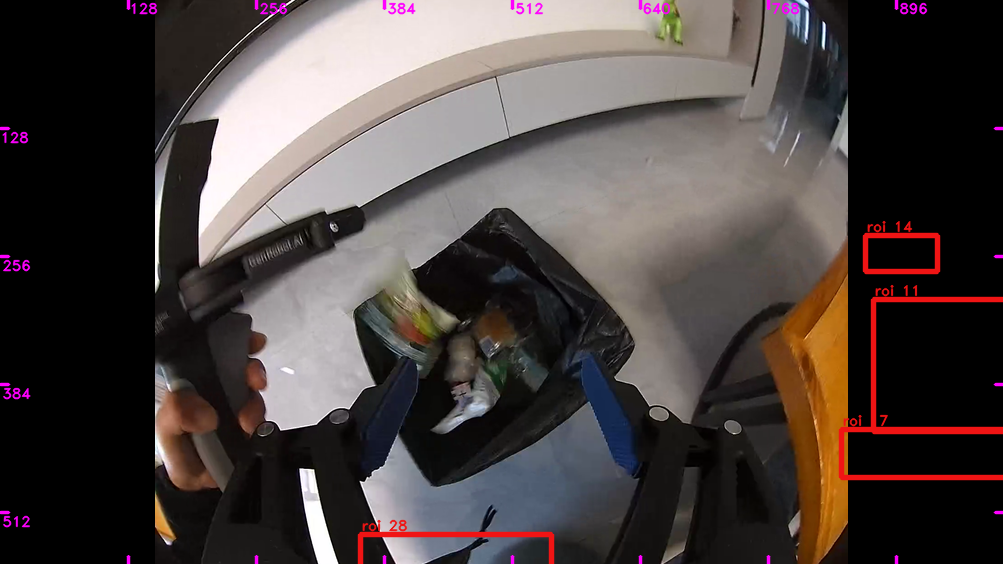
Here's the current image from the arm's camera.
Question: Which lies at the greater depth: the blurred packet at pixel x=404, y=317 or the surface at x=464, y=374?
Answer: The surface at x=464, y=374

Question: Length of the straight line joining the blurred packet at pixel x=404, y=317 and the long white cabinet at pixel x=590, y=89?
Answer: About 72.7 cm

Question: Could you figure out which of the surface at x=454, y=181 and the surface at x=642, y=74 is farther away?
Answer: The surface at x=454, y=181

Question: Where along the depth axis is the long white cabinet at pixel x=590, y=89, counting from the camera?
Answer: About 59.6 cm

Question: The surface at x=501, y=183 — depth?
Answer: About 81.9 cm

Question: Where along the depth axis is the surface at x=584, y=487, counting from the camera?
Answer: About 41.6 cm

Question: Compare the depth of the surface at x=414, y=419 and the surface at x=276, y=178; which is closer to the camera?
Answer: The surface at x=414, y=419

